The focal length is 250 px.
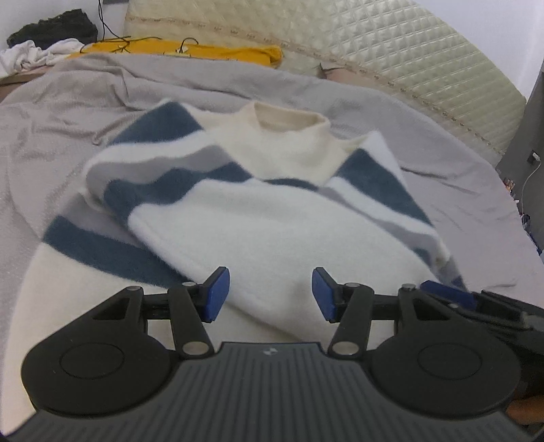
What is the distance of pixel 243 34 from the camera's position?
704 millimetres

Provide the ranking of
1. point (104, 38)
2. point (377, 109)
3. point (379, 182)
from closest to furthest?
point (379, 182)
point (377, 109)
point (104, 38)

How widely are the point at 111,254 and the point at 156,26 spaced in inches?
35.38

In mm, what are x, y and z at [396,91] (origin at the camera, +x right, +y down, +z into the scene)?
(470, -452, 797)

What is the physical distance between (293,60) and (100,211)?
80.0 centimetres

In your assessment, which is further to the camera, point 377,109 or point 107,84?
point 377,109

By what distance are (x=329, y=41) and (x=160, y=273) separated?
870 mm

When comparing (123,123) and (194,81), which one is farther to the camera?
(194,81)

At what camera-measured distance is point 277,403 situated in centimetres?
4.1

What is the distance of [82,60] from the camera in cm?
38.6

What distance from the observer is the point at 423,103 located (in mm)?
812

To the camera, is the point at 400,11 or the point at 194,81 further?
the point at 400,11

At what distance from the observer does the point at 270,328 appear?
0.18 meters

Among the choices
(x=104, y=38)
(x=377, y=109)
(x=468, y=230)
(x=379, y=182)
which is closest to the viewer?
(x=379, y=182)

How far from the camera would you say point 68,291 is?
145mm

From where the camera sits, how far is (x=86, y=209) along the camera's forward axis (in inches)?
7.74

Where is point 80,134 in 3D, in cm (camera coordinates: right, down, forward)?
(-30.1, -12.1, 29.9)

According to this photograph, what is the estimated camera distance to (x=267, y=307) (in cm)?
17.9

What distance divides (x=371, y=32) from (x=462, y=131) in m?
0.60

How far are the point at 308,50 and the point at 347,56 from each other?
0.14 meters

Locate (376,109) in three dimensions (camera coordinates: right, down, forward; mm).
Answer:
(272, -266, 585)

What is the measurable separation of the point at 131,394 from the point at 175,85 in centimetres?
55.6

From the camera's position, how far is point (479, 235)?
454 millimetres
